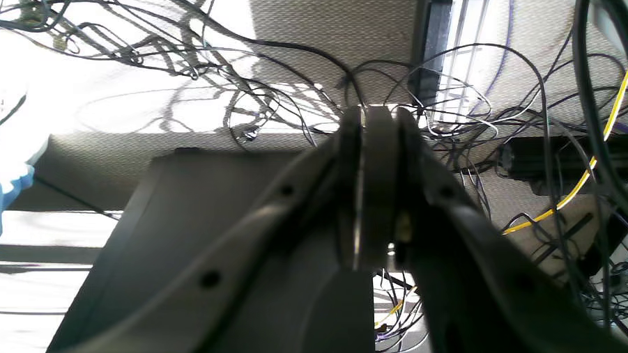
Q1. I'm trying to figure out how much farther back the surface at (203, 13) is than the surface at (467, 217). Any idea? Roughly is fine. Reply in plain English.
A1. Around 592 millimetres deeper.

Q2. what depth is the surface at (145, 267) at
Roughly is fine. Reply in plain English.
A2. 687 millimetres from the camera.

Q3. What's the range from the camera to the surface at (233, 74)? Roughly is fine. Reply in plain English.
A3. Somewhere near 740 millimetres.

Q4. Depth estimate for the surface at (28, 209), please. Roughly is fine. Reply in plain English.
A4. That's 1098 millimetres.

